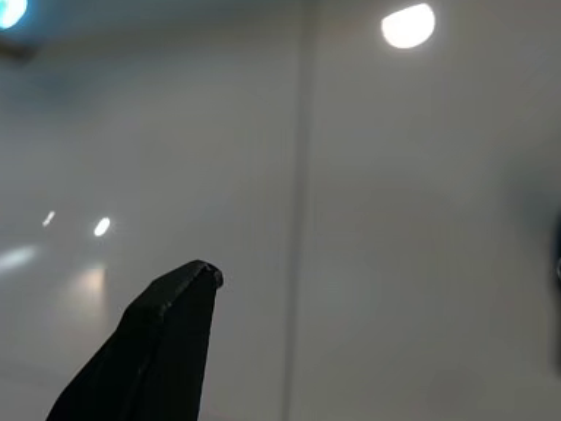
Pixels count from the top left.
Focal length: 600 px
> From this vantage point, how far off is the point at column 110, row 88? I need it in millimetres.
791 mm
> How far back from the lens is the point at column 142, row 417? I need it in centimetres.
7.5 cm
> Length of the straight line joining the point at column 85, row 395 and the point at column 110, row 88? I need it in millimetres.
764 mm
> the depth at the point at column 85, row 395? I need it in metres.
0.075 m
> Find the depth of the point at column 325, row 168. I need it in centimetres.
65.8 cm
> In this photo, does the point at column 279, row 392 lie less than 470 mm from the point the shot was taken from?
No
